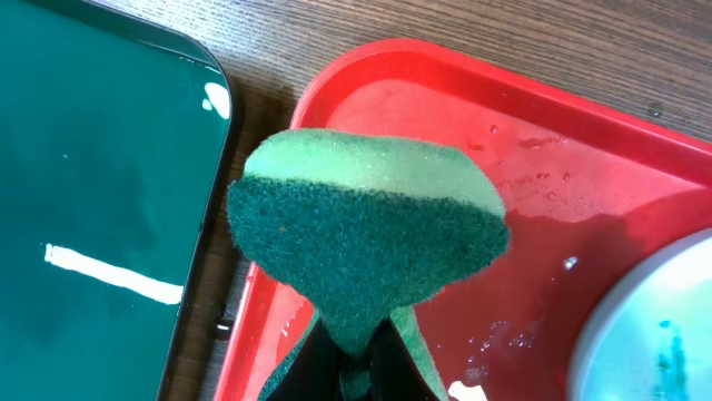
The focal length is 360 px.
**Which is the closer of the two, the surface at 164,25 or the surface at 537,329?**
The surface at 164,25.

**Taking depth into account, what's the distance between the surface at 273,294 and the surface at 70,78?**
14.2 centimetres.

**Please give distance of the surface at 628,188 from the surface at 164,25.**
24.0 centimetres.

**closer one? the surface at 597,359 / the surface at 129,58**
The surface at 129,58.

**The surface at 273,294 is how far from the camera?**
19.2 centimetres.

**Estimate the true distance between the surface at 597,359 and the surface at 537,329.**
3.4 centimetres.

